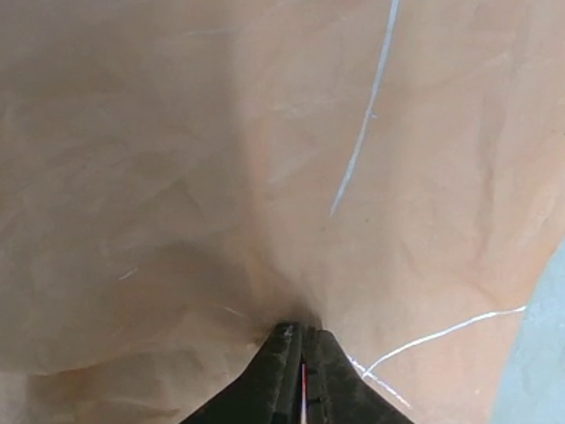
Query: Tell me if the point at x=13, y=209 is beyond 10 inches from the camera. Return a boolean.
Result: false
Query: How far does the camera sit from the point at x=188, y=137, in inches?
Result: approximately 4.7 inches
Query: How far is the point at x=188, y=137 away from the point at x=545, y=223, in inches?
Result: approximately 3.2 inches
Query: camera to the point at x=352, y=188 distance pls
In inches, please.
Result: approximately 5.2 inches
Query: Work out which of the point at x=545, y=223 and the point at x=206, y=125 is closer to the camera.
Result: the point at x=206, y=125
